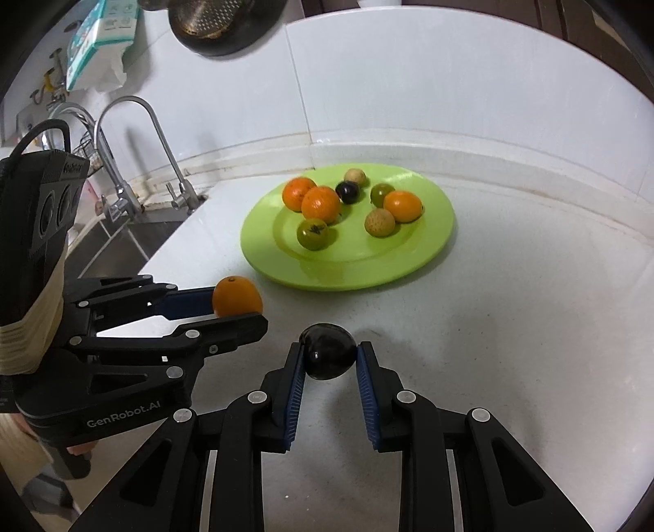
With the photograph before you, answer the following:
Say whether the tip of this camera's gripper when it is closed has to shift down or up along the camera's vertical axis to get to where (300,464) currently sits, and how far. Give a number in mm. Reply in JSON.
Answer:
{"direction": "down", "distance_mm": 69}

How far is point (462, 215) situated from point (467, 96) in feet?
0.530

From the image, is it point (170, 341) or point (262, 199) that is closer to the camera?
point (170, 341)

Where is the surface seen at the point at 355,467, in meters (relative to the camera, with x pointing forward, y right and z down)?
(0.112, 0.014, 0.104)

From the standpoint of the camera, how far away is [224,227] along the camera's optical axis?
0.986 ft

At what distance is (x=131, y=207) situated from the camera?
461 millimetres

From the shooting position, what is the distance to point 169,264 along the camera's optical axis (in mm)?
274

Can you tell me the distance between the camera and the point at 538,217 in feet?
0.721

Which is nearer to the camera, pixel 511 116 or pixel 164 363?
pixel 164 363

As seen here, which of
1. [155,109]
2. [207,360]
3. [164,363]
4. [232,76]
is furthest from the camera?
[155,109]

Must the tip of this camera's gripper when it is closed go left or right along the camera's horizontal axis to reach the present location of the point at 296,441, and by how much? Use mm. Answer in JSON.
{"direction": "left", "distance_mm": 21}

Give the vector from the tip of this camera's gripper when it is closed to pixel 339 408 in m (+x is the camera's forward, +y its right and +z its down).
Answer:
(0.009, 0.004, 0.040)

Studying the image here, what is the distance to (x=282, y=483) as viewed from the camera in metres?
0.109

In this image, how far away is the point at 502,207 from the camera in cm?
24.0

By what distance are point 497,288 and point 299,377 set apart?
0.170m

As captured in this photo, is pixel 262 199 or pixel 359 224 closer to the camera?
pixel 359 224

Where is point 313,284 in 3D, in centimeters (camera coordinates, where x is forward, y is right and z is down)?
(18.3, -1.2, 0.2)

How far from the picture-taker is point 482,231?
219 mm

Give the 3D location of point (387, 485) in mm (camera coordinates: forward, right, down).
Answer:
(101, 31, 111)

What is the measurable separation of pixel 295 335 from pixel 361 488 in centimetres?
11.4

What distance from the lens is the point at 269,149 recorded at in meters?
0.361

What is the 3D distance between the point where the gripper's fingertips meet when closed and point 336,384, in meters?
0.034

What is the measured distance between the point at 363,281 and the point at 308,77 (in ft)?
0.968

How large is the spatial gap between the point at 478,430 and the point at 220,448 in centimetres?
7.2

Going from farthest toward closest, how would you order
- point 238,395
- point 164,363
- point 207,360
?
point 207,360 > point 238,395 > point 164,363

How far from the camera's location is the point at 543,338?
13.4cm

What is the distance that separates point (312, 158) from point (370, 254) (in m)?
0.221
